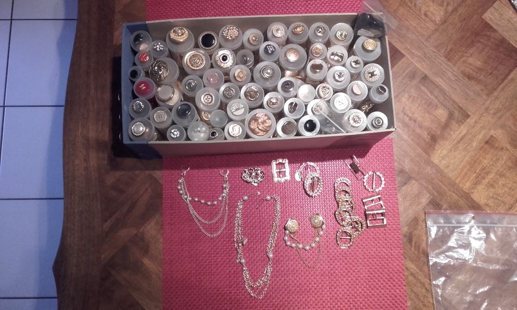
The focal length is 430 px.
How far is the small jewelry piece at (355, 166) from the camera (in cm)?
64.0
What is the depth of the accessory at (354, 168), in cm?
64.0
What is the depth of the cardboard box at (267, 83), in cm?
59.9
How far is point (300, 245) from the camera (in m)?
0.61
